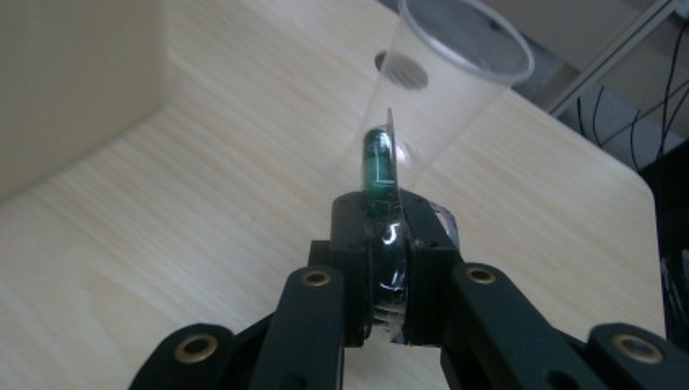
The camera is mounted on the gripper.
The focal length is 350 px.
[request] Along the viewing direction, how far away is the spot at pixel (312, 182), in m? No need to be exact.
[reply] ~0.20 metres.
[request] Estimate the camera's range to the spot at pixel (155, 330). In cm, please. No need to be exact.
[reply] ~14 centimetres.
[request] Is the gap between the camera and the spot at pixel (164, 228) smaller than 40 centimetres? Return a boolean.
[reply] True
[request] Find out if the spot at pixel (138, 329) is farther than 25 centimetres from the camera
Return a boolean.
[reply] False
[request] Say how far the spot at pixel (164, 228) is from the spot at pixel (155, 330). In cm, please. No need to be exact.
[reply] ~5 centimetres.
